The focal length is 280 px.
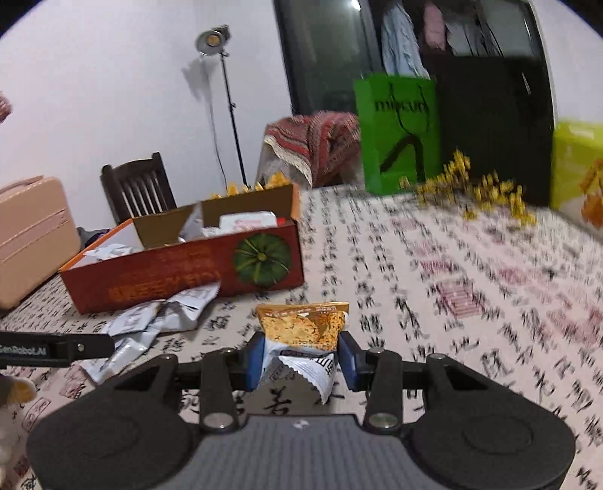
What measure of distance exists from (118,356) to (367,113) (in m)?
0.592

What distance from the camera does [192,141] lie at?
1520 millimetres

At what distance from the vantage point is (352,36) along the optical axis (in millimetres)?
1487

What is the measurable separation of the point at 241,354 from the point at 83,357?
138 millimetres

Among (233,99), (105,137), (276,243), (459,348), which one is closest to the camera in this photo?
(459,348)

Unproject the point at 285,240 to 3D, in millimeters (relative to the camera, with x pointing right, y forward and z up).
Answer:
(-15, 262, 30)

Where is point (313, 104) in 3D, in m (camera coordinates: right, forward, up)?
(0.083, 1.771, 1.214)

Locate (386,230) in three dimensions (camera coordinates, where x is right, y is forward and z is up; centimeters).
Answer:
(12.3, 39.5, 6.2)

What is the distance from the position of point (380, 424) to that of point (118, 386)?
73 mm

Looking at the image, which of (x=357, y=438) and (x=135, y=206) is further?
(x=135, y=206)

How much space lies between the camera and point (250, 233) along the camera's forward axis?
0.256 m

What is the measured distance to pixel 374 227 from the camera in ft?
1.362

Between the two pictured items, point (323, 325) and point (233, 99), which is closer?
point (323, 325)

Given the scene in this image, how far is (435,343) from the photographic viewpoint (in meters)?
0.186

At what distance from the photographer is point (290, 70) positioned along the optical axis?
161.6 centimetres

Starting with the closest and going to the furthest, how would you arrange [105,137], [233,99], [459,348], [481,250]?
[459,348], [481,250], [105,137], [233,99]

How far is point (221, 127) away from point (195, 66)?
53.4 cm

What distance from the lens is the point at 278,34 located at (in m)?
1.456

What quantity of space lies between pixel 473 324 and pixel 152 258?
30.7 cm

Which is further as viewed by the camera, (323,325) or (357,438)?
(323,325)

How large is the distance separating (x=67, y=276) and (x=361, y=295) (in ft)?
1.189

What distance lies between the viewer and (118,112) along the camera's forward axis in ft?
2.784

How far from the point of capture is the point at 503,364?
5.93 inches
